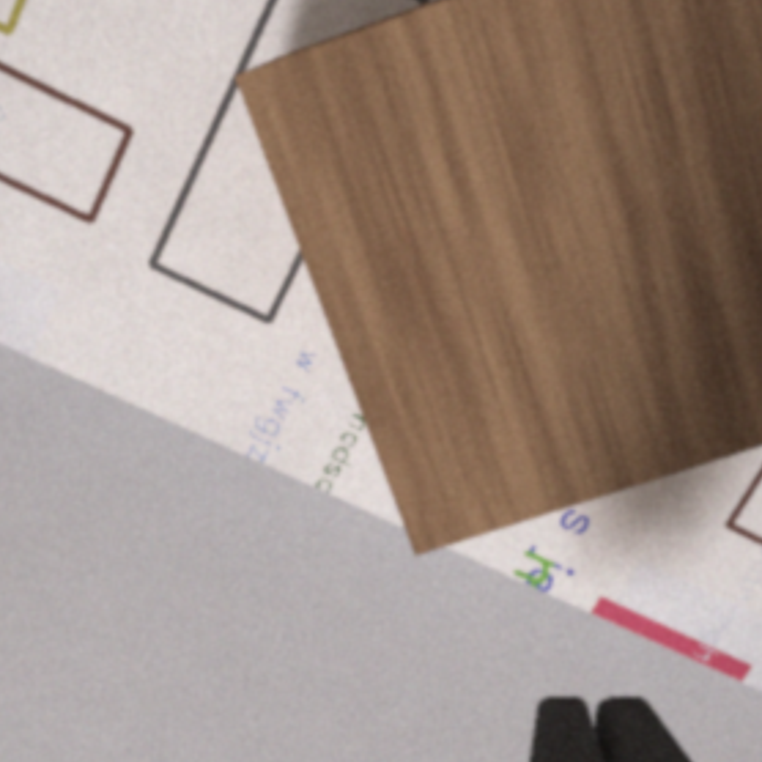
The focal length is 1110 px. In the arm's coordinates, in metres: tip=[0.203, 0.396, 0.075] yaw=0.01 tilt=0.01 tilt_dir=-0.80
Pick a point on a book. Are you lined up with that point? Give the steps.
Book: pixel (135, 239)
Going straight down, the gripper lands at: (550, 604)
Error right in the image ≈ -0.048 m
Error up in the image ≈ 0.051 m
Image right, in the arm's axes = (cos(yaw), sin(yaw)) = (cos(0.01), sin(0.01)) = (1.000, 0.010)
Image up, in the arm's axes = (-sin(yaw), cos(yaw)) = (-0.010, 1.000)
Move = error right × image right + error up × image up = -0.048 × (1.000, 0.010) + 0.051 × (-0.010, 1.000) = (-0.049, 0.051) m
Goal = tip + move = (0.203, 0.396) + (-0.049, 0.051) = (0.154, 0.447) m
Length of the move = √((-0.049)² + 0.051²) = 0.071 m
Lined up (within 0.02 m)? 0.071 ≥ 0.02, so no
